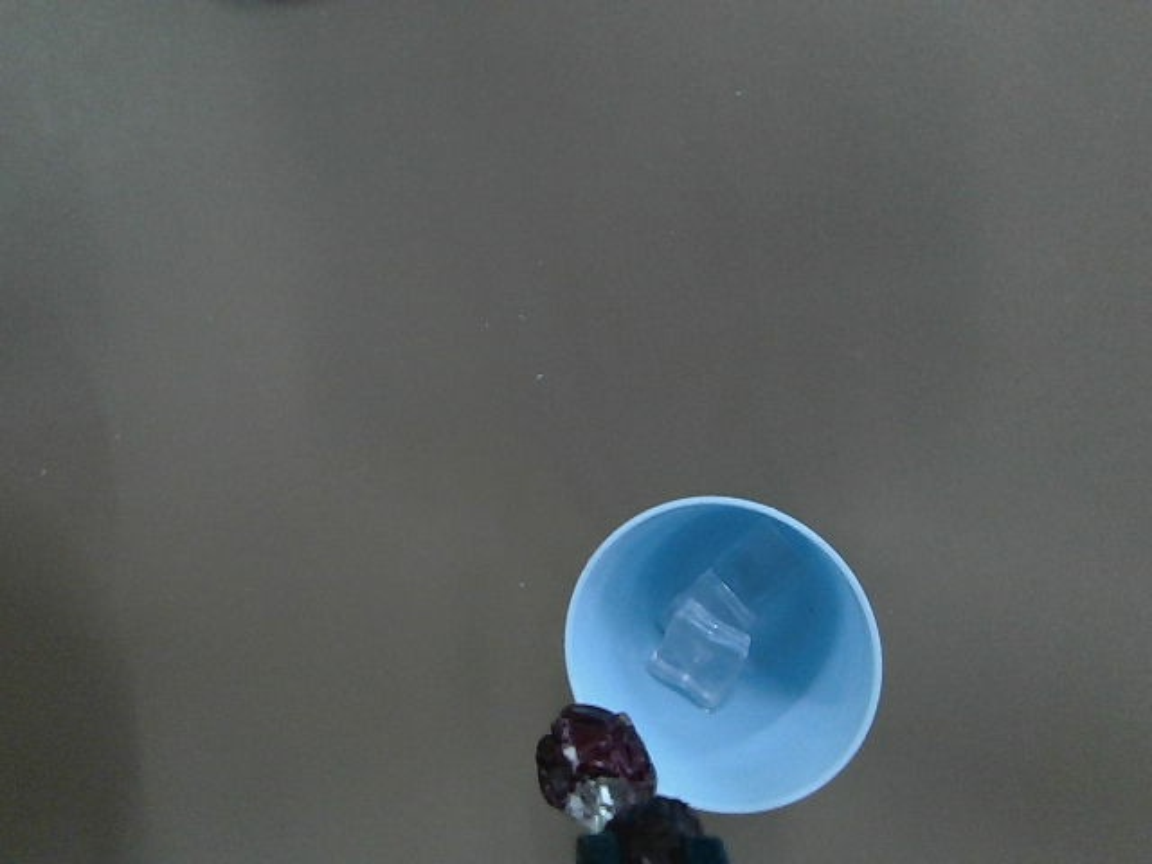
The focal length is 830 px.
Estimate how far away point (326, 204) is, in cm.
32.2
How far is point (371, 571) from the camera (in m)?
0.32
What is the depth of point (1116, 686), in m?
0.25
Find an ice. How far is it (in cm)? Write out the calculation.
Location: (702, 656)
Opposite edges: (679, 690), (724, 608)
Size in the image = sqrt((724 - 679)^2 + (690 - 608)^2) = 94 px
True size: about 3.1 cm
Depth = focal length * true size / size in the image = 830 * 3.1 / 94 = 27.4 cm
